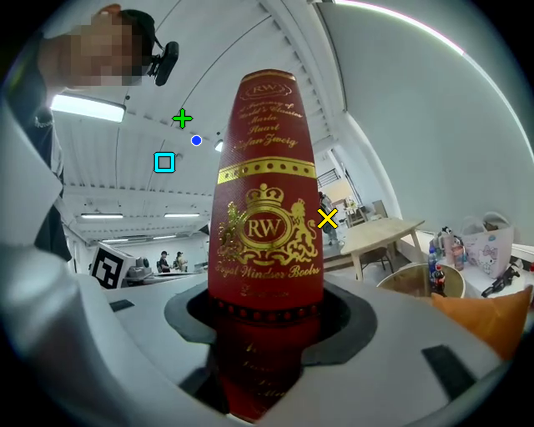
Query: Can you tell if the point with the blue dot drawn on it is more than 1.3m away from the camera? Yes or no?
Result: yes
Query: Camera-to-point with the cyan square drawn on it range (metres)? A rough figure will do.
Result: 1.9m
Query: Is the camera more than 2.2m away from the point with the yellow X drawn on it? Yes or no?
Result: yes
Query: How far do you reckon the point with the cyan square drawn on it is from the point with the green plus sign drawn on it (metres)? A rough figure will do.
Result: 1.0m
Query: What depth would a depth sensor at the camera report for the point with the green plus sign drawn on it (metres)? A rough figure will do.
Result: 1.3m
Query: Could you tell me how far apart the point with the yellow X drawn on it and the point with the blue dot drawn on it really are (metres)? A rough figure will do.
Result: 3.3m
